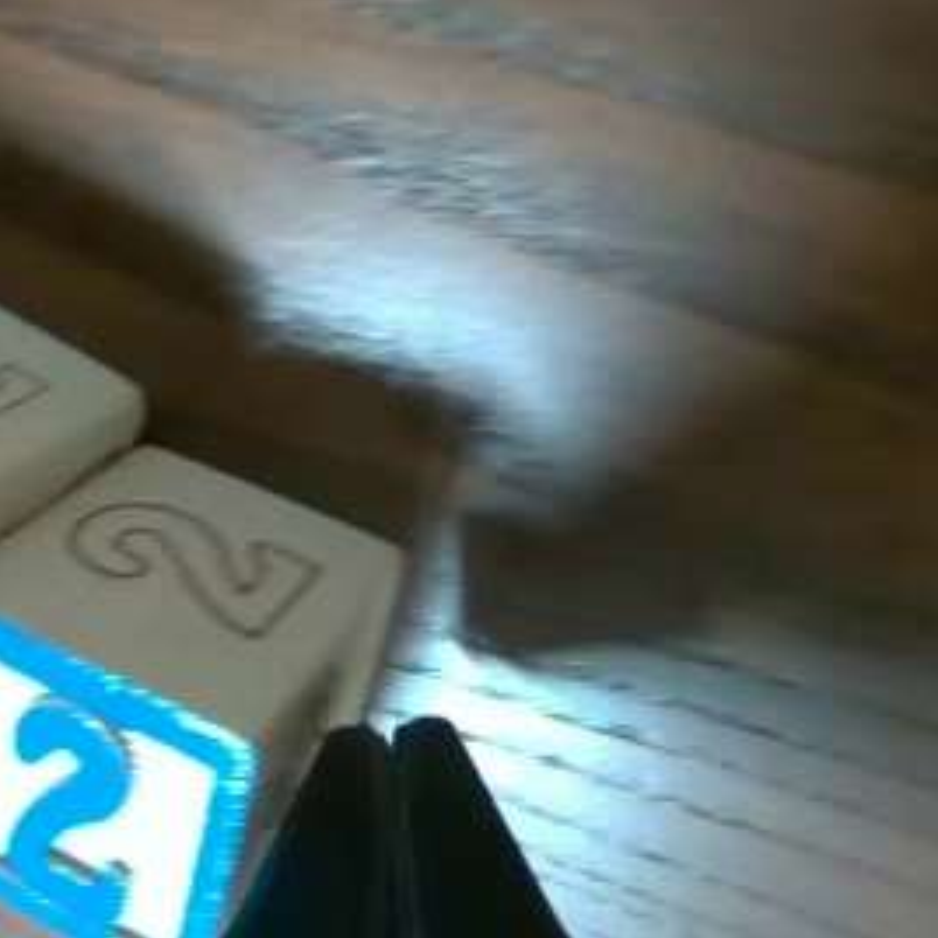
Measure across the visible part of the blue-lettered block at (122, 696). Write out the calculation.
Actual span: about 4.0 cm
Edge pixels: (7, 898), (243, 485)
Span in pixels = sqrt((243 - 7)^2 + (898 - 485)^2) = 476 px
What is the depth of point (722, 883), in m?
0.10
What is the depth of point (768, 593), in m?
0.09
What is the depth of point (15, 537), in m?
0.09
